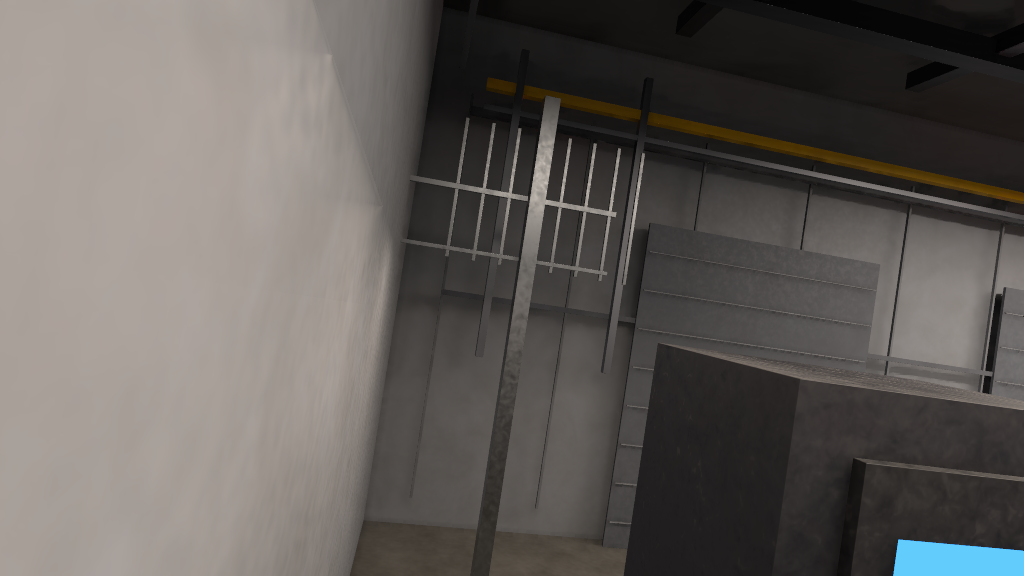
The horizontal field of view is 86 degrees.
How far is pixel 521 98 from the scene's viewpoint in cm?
495.6

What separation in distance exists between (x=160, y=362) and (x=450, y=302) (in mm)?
4798

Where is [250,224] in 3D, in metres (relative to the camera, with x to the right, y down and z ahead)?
(-0.305, -0.074, 0.641)

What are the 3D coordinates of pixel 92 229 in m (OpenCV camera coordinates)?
(-0.262, -0.037, 0.343)

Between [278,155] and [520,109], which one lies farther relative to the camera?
[520,109]

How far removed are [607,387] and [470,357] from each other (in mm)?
1414

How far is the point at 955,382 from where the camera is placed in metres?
6.166

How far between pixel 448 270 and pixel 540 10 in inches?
99.67

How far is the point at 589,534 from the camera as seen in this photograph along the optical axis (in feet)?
18.032

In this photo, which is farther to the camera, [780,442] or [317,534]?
[317,534]

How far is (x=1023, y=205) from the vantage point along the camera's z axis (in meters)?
6.291

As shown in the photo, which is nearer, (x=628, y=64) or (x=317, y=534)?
(x=317, y=534)

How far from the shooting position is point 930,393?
1303 millimetres

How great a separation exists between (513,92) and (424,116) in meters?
0.832

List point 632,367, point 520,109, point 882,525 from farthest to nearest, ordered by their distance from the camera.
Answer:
point 632,367 → point 520,109 → point 882,525

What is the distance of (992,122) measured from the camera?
19.362 feet

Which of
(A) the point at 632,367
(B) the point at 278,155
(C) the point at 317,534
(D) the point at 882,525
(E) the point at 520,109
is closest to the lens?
(B) the point at 278,155

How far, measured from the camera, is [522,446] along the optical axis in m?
5.378

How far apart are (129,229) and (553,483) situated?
5.461 metres

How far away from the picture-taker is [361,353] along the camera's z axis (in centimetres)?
231.0

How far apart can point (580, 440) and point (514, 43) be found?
3.947 metres

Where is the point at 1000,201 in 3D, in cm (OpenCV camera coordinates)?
(554.7, -98.2, 624.0)

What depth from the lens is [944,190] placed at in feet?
20.081
